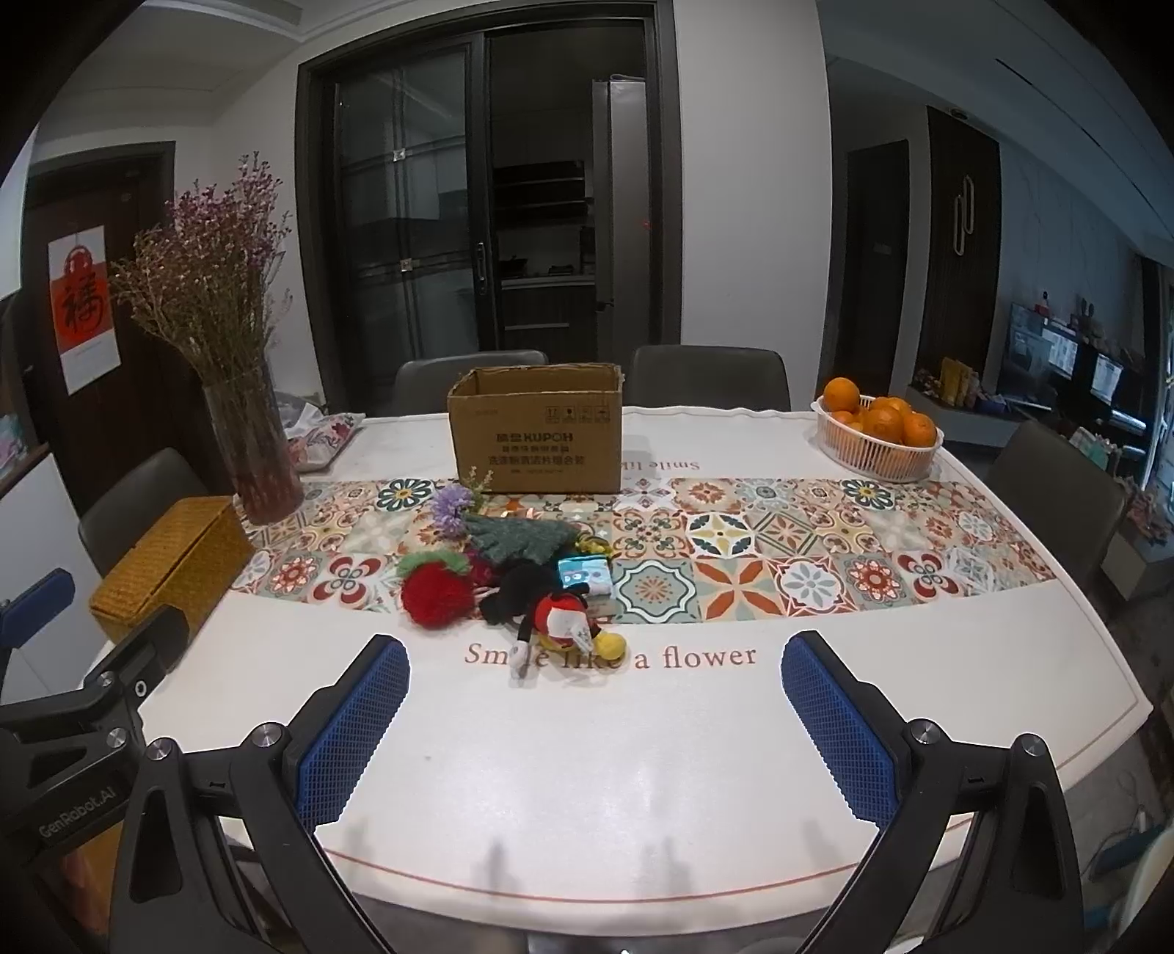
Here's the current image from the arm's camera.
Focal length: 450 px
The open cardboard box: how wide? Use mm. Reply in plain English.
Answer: Approximately 232 mm.
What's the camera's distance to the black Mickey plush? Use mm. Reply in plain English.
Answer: Roughly 383 mm from the viewpoint.
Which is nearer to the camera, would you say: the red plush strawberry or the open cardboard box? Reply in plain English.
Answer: Going with the red plush strawberry.
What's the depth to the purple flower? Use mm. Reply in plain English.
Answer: I'd estimate 537 mm.
